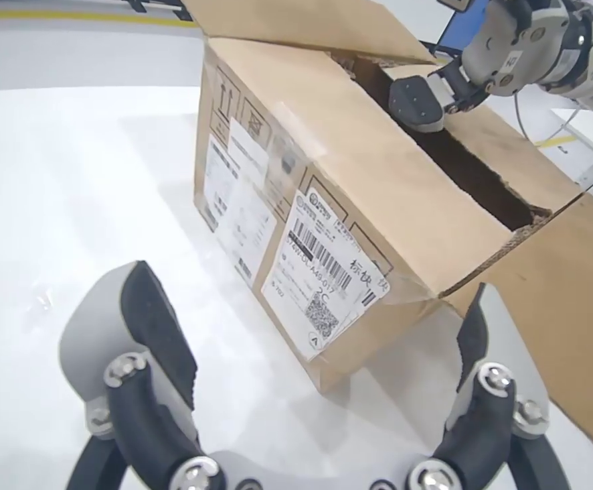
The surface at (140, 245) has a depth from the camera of 300 mm.
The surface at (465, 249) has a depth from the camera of 179 mm.
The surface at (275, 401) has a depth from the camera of 246 mm.
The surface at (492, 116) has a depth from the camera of 351 mm.
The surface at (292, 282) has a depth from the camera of 243 mm.
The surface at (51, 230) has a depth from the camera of 283 mm.
